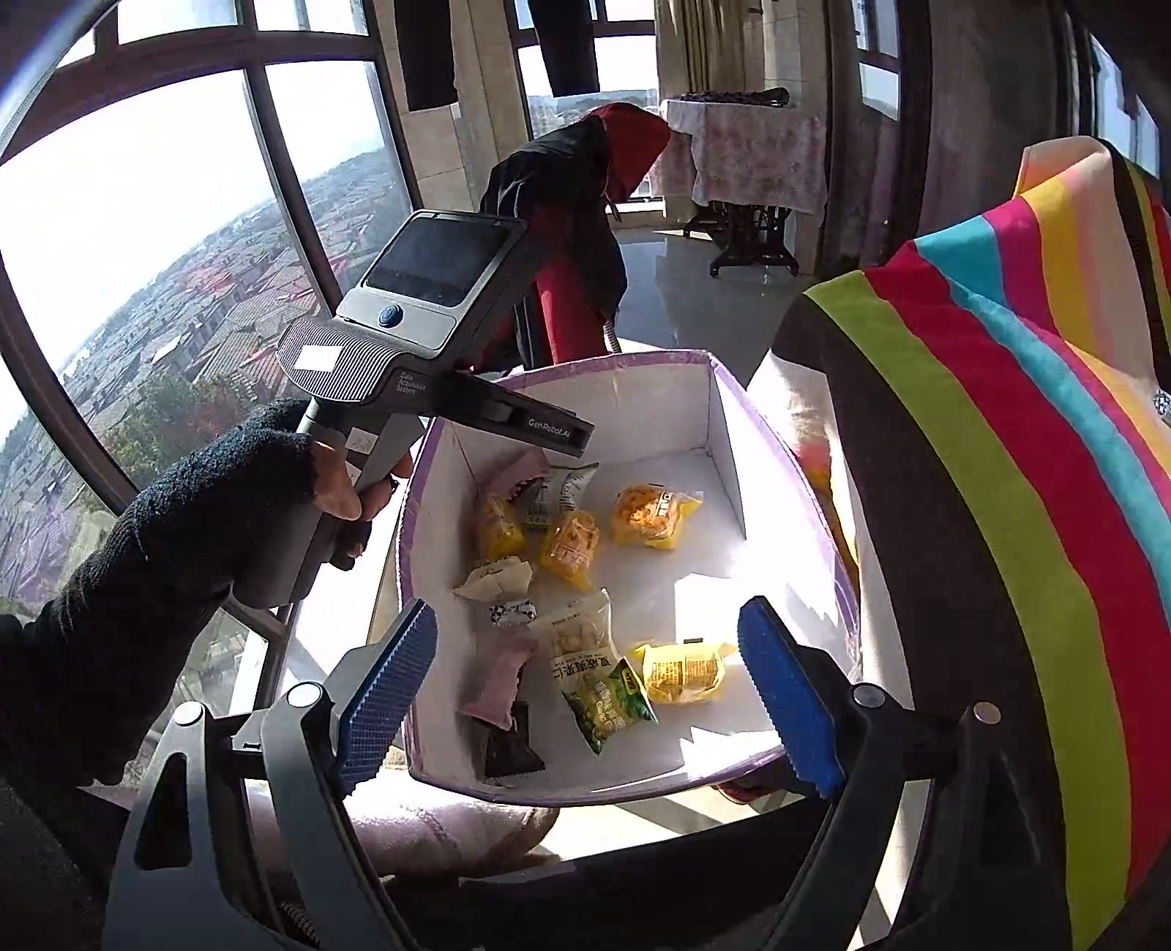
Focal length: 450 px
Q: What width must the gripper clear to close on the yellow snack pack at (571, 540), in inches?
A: 1.8 in.
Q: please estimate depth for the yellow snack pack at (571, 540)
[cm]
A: 36.9 cm.
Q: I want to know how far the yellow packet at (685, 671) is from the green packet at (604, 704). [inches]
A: 2.4 in.
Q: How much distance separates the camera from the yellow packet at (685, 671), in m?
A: 0.283 m.
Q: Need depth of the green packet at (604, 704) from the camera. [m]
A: 0.292 m.
